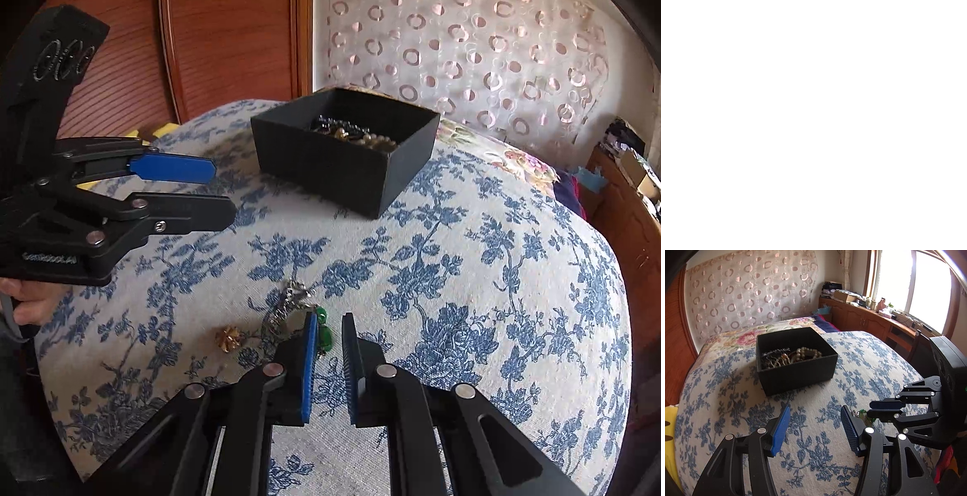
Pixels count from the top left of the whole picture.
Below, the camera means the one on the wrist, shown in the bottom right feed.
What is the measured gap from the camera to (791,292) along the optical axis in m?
1.569

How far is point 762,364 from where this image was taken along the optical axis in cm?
20.8

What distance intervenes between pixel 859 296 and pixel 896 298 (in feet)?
1.964

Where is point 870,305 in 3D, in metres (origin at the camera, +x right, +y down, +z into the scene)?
(0.828, -1.109, 1.364)

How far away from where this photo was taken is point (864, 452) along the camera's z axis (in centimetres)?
5.9

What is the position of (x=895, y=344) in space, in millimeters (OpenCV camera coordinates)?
(1102, -482, 1283)

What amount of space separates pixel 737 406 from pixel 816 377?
148mm

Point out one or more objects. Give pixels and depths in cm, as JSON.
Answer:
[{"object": "black open box", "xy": [797, 371], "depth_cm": 16.9}, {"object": "floral pillow", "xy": [740, 339], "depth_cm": 92.1}, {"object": "circle-patterned curtain", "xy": [750, 293], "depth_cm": 124.9}, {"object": "wooden cabinet", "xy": [861, 317], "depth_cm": 129.5}]

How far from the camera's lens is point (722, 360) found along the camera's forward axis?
239mm

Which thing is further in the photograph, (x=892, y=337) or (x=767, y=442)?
(x=892, y=337)

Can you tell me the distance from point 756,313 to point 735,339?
0.970 metres

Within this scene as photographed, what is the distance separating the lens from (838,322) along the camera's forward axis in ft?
5.547

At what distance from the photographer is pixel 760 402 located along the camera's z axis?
0.567 ft

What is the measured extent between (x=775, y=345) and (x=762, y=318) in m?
1.902

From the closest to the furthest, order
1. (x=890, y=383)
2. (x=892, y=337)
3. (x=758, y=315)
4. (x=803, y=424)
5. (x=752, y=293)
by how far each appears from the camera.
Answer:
(x=803, y=424) < (x=890, y=383) < (x=892, y=337) < (x=752, y=293) < (x=758, y=315)

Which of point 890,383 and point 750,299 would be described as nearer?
point 890,383

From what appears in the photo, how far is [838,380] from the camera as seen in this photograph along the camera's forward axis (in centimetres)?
22.2

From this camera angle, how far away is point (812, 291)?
1.714 m
